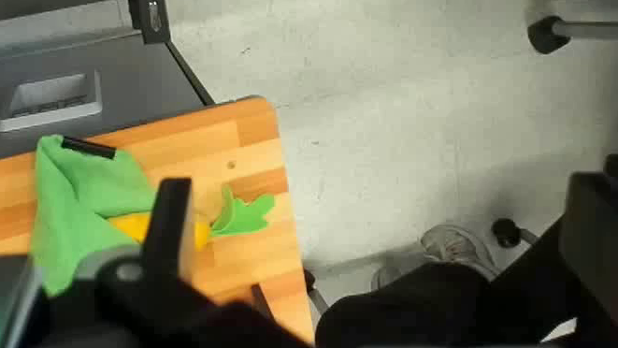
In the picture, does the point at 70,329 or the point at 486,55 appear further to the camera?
the point at 486,55

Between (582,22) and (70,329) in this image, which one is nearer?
(70,329)

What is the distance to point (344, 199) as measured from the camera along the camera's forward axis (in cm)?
133.0

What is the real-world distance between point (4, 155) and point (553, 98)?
3.575 feet

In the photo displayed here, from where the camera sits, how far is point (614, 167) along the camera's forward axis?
1.475 meters

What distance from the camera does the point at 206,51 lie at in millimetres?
1145

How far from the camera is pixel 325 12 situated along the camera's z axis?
1.180 m

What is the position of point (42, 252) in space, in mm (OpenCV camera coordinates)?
(-246, 72, 626)

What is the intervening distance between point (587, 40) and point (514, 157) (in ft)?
0.872

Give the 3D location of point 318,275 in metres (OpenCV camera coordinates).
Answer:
(0.017, 0.199, 1.373)

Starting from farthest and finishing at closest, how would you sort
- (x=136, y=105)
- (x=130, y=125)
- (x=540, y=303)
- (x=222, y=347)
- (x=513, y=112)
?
(x=513, y=112)
(x=540, y=303)
(x=136, y=105)
(x=130, y=125)
(x=222, y=347)

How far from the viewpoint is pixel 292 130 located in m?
1.245

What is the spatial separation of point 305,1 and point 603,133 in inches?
27.85

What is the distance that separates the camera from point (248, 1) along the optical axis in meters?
1.132

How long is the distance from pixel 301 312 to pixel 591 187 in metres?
0.616

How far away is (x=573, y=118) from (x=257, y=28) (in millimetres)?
687

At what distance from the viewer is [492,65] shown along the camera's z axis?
131.8cm

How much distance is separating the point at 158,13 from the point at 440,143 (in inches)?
38.21

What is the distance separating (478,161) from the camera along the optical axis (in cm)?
138.8

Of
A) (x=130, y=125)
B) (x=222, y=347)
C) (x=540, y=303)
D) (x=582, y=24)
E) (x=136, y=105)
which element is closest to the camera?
(x=222, y=347)

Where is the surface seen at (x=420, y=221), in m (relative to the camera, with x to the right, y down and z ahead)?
(0.220, 0.093, 1.398)

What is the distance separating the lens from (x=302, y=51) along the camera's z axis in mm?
1193

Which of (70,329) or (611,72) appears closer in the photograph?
(70,329)
